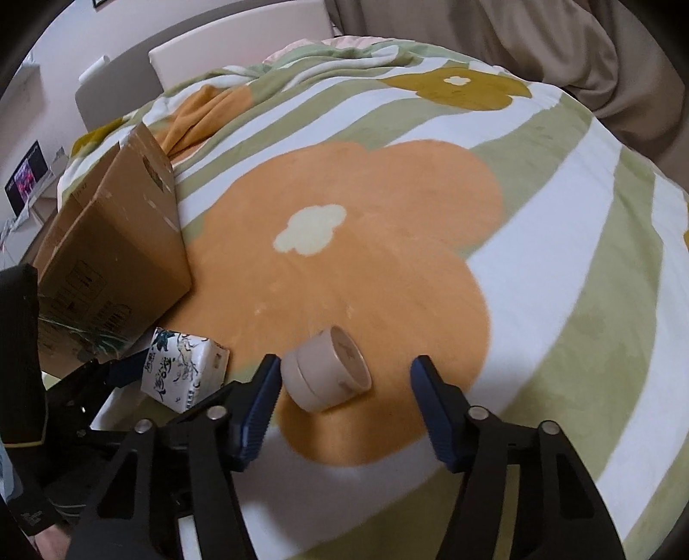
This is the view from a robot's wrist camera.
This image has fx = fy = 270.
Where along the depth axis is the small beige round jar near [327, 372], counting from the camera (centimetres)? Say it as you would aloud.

ten centimetres

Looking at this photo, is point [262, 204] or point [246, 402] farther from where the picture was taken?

point [262, 204]

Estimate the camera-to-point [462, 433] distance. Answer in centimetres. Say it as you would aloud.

seven centimetres

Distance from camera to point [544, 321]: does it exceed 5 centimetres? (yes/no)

yes

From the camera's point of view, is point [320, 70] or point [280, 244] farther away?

point [320, 70]

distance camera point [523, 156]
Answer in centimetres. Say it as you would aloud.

nineteen centimetres

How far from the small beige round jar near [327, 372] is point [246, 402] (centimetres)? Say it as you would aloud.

three centimetres

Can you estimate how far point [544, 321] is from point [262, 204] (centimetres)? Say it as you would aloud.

twenty-one centimetres

